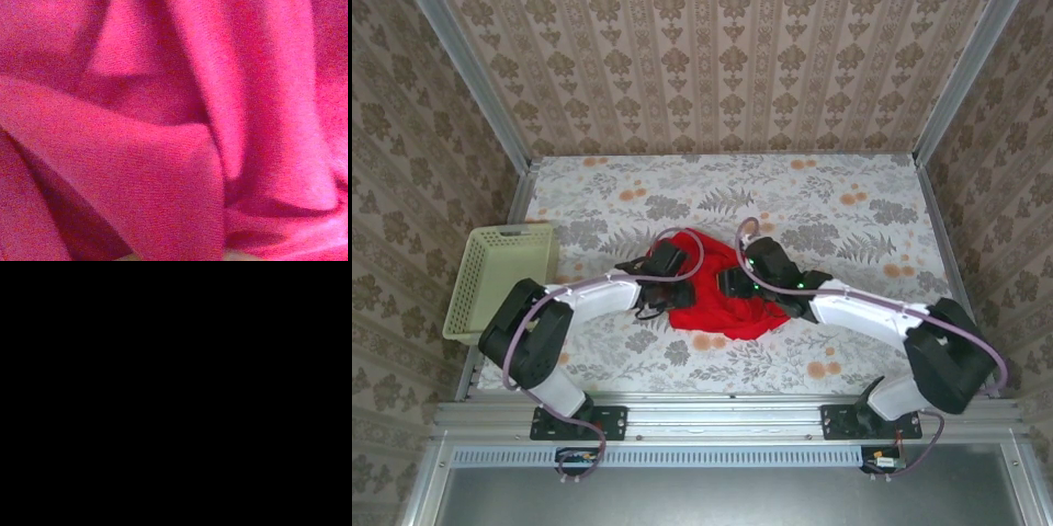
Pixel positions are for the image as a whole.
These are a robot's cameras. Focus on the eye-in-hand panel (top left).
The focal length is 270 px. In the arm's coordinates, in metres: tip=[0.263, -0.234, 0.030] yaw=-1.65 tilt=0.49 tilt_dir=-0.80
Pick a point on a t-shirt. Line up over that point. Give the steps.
T-shirt: pixel (166, 167)
Spot straight below the gripper: (187, 258)
Offset right in the image ≈ -0.011 m
Offset up in the image ≈ 0.034 m
Image right, in the arm's axes = (cos(yaw), sin(yaw)) = (cos(-1.65), sin(-1.65)) = (-0.079, -0.997)
Image up, in the arm's axes = (-sin(yaw), cos(yaw)) = (0.997, -0.079)
Move = offset right * image right + offset up * image up = -0.011 * (-0.079, -0.997) + 0.034 * (0.997, -0.079) = (0.035, 0.008) m
Goal = tip + move = (0.263, -0.234) + (0.035, 0.008) = (0.298, -0.226) m
Distance to move = sqrt(0.035^2 + 0.008^2) = 0.036 m
Lined up already (within 0.02 m)? 0.036 >= 0.02, so no
